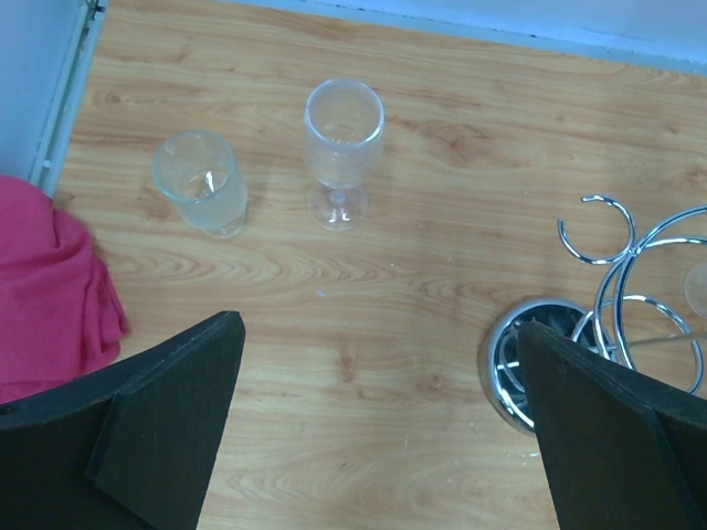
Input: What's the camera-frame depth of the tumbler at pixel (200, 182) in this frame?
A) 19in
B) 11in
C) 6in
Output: A)
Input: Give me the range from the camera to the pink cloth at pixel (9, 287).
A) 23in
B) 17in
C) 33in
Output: B)
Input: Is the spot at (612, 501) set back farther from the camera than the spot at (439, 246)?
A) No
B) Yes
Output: A)
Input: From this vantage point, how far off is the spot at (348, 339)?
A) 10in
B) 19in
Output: B)
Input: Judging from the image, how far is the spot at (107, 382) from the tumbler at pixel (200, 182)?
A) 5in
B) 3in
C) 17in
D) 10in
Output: C)
